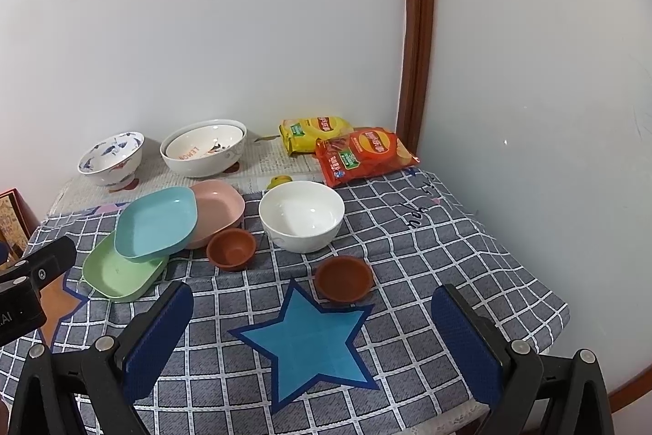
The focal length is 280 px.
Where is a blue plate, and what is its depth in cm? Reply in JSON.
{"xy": [155, 225], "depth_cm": 40.2}
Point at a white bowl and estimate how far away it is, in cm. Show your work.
Position in the image: (302, 215)
Edge pixels: (260, 217), (343, 217)
Span in the image = 343 - 260 = 83 px
Physical span ~ 11.9 cm
Distance = focal length * physical span / span in the image = 280 * 11.9 / 83 = 40.1 cm
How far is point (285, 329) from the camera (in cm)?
31.4
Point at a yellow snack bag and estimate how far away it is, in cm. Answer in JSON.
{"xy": [300, 135], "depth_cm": 60.5}
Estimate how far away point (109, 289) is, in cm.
33.2
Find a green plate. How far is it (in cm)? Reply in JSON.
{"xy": [119, 279], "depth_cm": 35.0}
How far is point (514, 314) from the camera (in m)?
0.296
